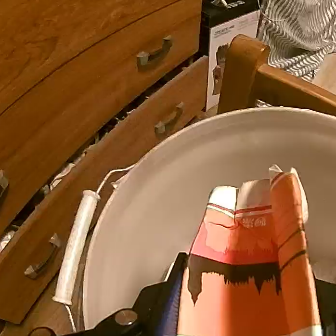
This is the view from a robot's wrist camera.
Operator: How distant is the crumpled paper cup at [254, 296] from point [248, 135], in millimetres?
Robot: roughly 130 millimetres
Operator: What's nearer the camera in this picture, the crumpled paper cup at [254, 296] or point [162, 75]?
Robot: the crumpled paper cup at [254, 296]
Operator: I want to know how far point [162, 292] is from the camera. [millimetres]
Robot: roughly 87 millimetres
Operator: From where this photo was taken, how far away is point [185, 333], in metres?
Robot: roughly 0.074 metres
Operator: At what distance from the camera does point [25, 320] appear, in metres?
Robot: roughly 0.577 metres
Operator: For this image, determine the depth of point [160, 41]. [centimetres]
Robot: roughly 57.3 centimetres
